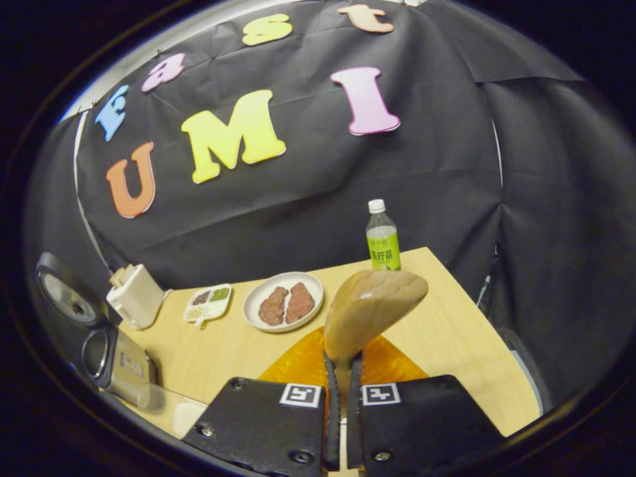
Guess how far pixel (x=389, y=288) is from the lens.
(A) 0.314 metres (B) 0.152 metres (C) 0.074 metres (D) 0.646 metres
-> (C) 0.074 metres
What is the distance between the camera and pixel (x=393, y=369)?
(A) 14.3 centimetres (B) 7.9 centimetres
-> (B) 7.9 centimetres
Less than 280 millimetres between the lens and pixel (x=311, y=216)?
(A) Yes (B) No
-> (B) No
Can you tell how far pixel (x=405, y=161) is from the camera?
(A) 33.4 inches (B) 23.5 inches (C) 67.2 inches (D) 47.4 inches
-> (B) 23.5 inches
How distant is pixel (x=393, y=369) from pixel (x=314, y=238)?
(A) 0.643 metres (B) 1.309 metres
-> (A) 0.643 metres
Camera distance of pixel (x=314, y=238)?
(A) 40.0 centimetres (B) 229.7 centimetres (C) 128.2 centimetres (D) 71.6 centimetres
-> (D) 71.6 centimetres
